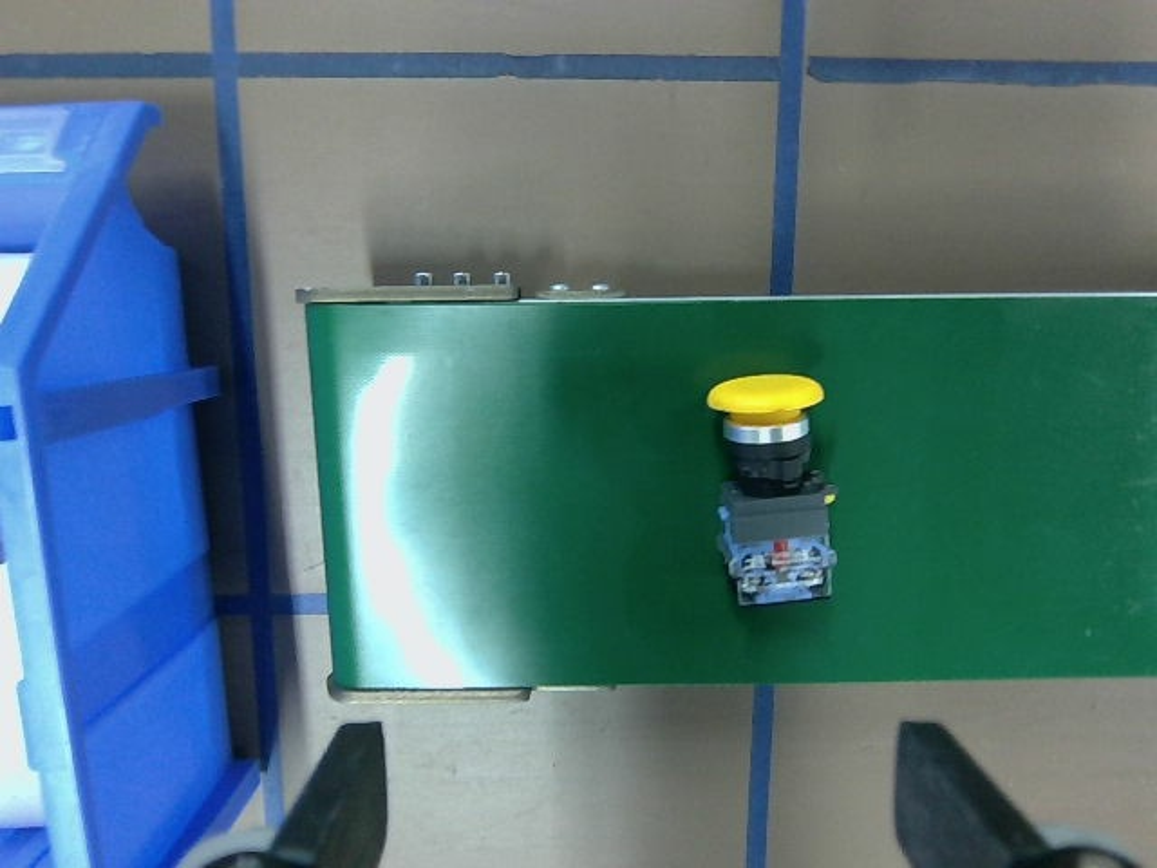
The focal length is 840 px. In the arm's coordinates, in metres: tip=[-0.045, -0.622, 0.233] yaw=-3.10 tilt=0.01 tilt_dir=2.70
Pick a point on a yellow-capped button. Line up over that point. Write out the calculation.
Yellow-capped button: pixel (765, 398)
Where the gripper would land: (613, 537)
Error right in the picture ≈ 0.055 m
Error up in the picture ≈ 0.053 m
Picture right, in the arm's axes = (cos(yaw), sin(yaw)) = (cos(-3.10), sin(-3.10)) = (-0.999, -0.042)
Picture up, in the arm's axes = (-sin(yaw), cos(yaw)) = (0.042, -0.999)
Move = error right · picture right + error up · picture up = 0.055 · (-0.999, -0.042) + 0.053 · (0.042, -0.999) = (-0.053, -0.055) m
Goal = tip + move = (-0.045, -0.622) + (-0.053, -0.055) = (-0.098, -0.677) m
Distance to move = √((-0.053)² + (-0.055)²) = 0.076 m
Lined up before moving (within 0.02 m)? 0.076 ≥ 0.02, so no
